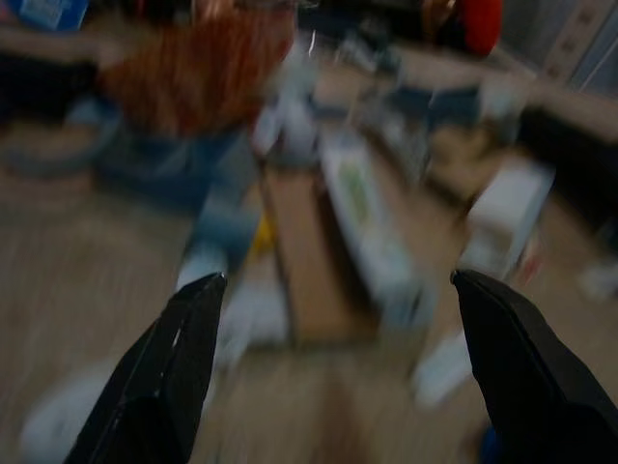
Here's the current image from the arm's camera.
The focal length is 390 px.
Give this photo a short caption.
Blurry, dim view of a cluttered surface
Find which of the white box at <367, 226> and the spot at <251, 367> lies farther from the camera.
the white box at <367, 226>
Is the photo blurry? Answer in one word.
Yes
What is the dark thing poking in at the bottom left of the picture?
It looks like one of the gripper's black fingers.
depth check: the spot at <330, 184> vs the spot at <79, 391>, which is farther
the spot at <330, 184>
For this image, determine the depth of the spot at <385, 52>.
approx. 47 cm
